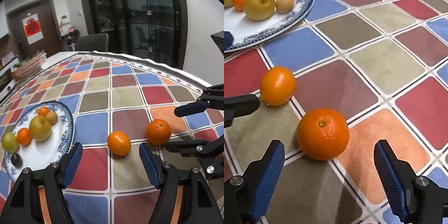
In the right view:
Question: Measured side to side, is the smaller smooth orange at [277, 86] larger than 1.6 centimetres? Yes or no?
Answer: Yes

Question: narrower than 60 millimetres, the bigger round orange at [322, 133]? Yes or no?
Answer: Yes

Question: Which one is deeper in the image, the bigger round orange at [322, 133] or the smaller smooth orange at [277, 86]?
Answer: The smaller smooth orange

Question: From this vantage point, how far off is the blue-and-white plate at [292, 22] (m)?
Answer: 0.230 metres

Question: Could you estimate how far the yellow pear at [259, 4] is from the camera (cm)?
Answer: 22.7 centimetres

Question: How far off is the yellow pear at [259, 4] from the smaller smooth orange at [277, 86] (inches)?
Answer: 5.6 inches

